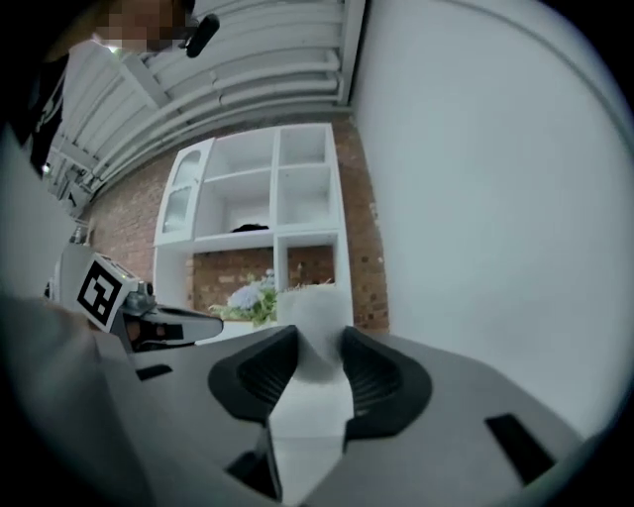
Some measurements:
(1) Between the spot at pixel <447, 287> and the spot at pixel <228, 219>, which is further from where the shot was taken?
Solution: The spot at pixel <228, 219>
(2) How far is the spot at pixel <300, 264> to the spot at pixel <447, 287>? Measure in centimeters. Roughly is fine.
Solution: 70 cm
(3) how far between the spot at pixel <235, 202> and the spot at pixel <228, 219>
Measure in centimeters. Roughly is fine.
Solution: 12 cm
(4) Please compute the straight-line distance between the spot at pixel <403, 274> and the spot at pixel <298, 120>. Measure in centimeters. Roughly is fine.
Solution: 148 cm
